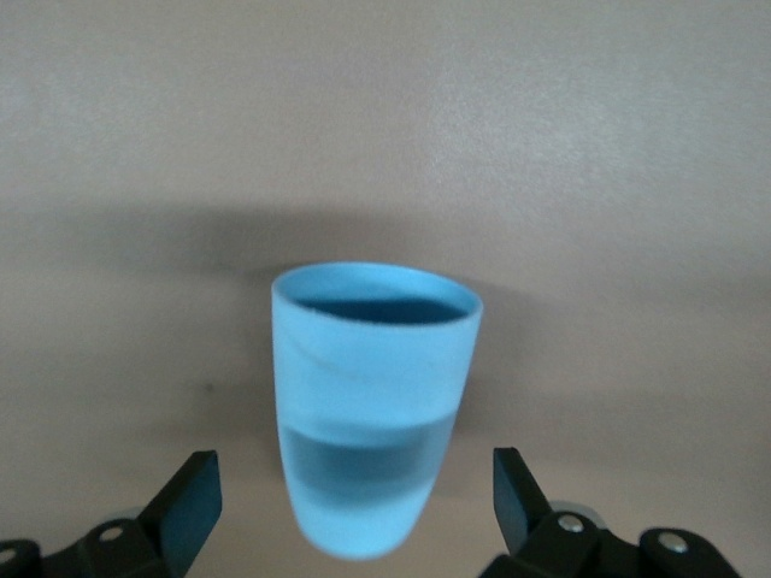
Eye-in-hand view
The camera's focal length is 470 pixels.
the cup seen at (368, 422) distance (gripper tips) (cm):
1.4
